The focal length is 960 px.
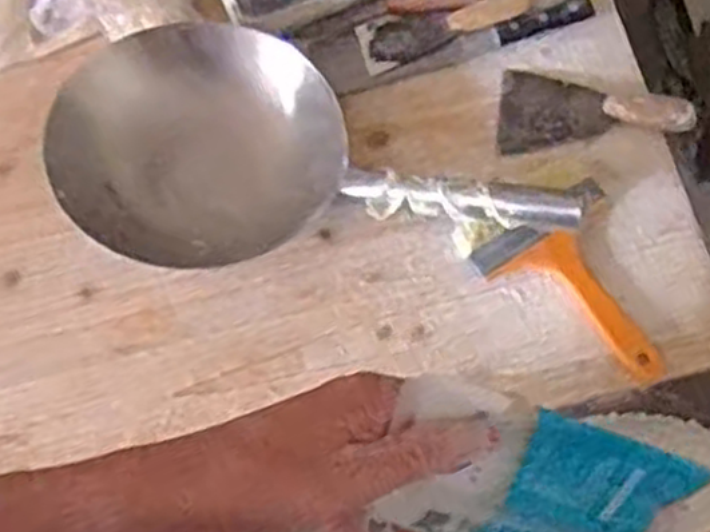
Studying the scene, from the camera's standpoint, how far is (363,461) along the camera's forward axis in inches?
16.50

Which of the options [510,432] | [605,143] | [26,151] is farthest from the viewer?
[26,151]

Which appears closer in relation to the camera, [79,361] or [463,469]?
[463,469]

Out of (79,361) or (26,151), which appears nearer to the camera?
(79,361)

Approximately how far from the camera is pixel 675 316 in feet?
2.477

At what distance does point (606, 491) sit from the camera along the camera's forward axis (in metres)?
0.440

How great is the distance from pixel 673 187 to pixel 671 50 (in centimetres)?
85.2

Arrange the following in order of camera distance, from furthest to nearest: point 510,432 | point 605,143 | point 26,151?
point 26,151 → point 605,143 → point 510,432

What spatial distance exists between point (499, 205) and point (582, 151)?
12.3 cm

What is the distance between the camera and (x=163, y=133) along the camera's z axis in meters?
0.837

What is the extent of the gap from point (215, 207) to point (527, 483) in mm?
463

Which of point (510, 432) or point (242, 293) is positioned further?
point (242, 293)

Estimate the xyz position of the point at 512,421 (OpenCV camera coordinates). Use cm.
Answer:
(7.2, 7.0, 42.8)

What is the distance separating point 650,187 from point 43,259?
522 mm

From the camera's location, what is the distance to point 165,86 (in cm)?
84.3

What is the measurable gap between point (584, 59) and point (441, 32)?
13.6cm

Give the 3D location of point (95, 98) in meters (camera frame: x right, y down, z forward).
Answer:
(-0.203, -0.136, 0.832)

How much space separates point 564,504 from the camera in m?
0.450

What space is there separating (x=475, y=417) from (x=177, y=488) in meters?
0.127

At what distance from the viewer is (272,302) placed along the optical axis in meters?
0.830

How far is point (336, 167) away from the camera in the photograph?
83.8 centimetres

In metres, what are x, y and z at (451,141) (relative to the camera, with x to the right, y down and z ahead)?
(0.088, -0.112, 0.855)

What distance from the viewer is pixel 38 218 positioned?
89.6 cm
